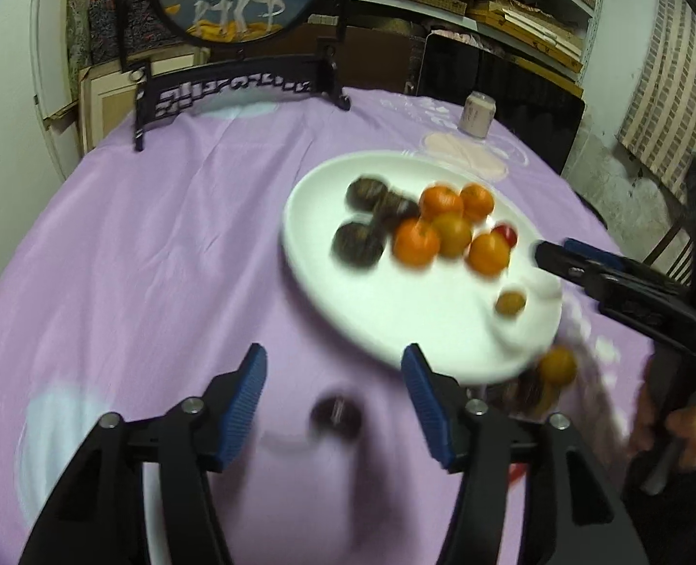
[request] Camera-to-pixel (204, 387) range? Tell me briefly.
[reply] Somewhere near 153 millimeters.
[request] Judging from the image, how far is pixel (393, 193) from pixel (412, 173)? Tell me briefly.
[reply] About 86 millimeters apart.
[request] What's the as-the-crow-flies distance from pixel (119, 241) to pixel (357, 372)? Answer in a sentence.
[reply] My estimate is 241 millimeters.
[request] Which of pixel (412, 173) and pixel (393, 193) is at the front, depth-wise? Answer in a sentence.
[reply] It looks like pixel (393, 193) is nearer.
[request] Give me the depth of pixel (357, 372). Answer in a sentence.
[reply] Pixel (357, 372) sits about 186 millimeters away.
